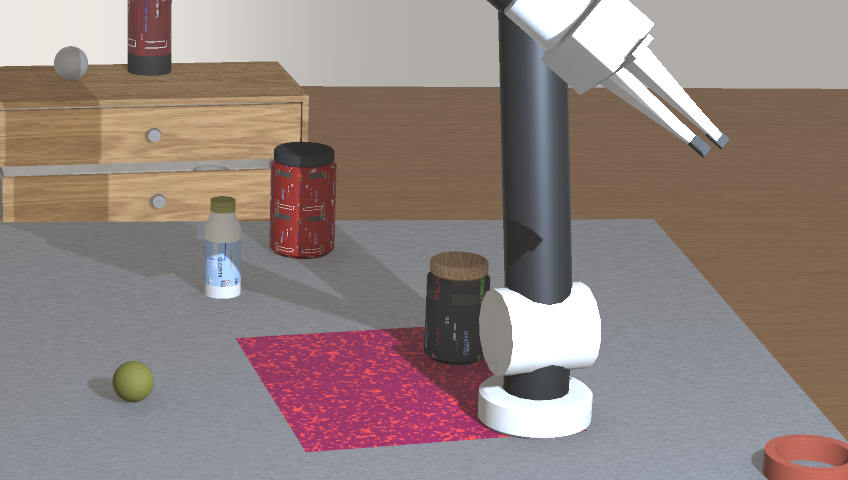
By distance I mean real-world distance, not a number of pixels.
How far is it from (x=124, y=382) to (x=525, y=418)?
415 mm

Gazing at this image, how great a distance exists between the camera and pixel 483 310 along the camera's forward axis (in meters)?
2.250

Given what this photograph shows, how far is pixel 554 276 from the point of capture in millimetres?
2203

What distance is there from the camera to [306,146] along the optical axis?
2776 mm

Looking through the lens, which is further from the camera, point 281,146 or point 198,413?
point 281,146

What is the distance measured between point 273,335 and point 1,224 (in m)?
0.550

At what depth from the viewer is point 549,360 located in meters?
2.208

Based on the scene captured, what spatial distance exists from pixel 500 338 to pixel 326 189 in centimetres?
59.7

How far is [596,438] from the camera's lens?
7.307 ft

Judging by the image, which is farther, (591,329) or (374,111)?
(374,111)

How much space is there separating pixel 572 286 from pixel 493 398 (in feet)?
0.461

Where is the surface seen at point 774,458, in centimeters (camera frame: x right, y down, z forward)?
(34.3, 21.4, 213.1)

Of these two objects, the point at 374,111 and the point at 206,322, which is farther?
the point at 374,111

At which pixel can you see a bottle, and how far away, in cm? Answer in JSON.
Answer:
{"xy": [222, 250], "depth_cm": 258.9}

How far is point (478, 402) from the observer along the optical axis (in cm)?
226.1

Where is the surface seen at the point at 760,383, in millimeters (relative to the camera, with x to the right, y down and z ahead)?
(371, 158, 2401)

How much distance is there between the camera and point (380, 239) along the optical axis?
2865mm

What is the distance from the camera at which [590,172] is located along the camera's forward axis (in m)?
6.047
